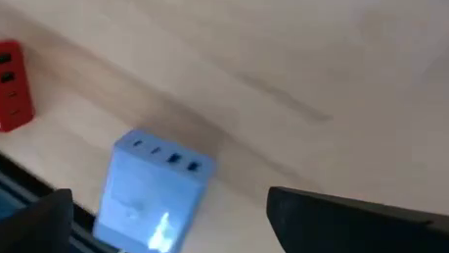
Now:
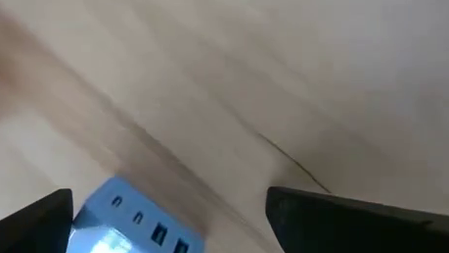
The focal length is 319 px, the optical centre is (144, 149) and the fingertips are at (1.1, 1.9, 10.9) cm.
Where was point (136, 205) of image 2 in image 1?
[154, 144]
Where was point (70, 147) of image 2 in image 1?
[108, 117]
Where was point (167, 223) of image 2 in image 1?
[182, 151]
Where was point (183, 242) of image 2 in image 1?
[196, 163]
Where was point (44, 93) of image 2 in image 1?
[82, 80]
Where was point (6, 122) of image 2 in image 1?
[57, 107]
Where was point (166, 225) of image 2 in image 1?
[181, 153]
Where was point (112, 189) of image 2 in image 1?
[133, 137]
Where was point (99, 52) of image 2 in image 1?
[119, 42]
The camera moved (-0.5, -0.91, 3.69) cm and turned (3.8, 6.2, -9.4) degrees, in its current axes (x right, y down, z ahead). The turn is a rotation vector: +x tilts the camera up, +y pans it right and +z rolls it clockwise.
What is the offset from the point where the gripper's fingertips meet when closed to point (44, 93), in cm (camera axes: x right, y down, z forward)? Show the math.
Match in image 1: (82, 80)
Lens distortion: small, but there's too little parallax to triangulate reliably
Depth: about 12.7 cm
Right of the camera = (x - centre x) * depth / focal length = (44 - 144) * 12.7 / 319 = -4.0 cm
Down from the camera = (y - centre y) * depth / focal length = (93 - 149) * 12.7 / 319 = -2.2 cm
From the fingertips = (right, down, depth) - fingertips = (-4.0, -2.2, 12.7) - (1.1, 1.9, 10.9) = (-5.1, -4.1, 1.8) cm
Between the fingers? no
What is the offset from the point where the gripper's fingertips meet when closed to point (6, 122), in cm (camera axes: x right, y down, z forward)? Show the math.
Match in image 1: (57, 107)
Lens distortion: small
Without the rotation = (57, 107) rotated by (-3.8, -6.2, 9.4) degrees = (26, 110)
Parallax in x = 26 - 6 = 20 px
Pixels from centre = 26 - 144 = -118 px
Depth = (focal length * move right - pixels from centre * move ahead) / parallax = (319 * (-0.5) - (-118) * 3.69) / 20 = (-159.5 - (-435.42)) / 20 = 275.92 / 20 = 13.8 cm
Right of the camera = (x - centre x) * depth / focal length = (6 - 144) * 13.8 / 319 = -6.0 cm
Down from the camera = (y - centre y) * depth / focal length = (122 - 149) * 13.8 / 319 = -1.2 cm
From the fingertips = (right, down, depth) - fingertips = (-6.0, -1.2, 13.8) - (1.1, 1.9, 10.9) = (-7.1, -3.1, 2.9) cm
Between the fingers? no
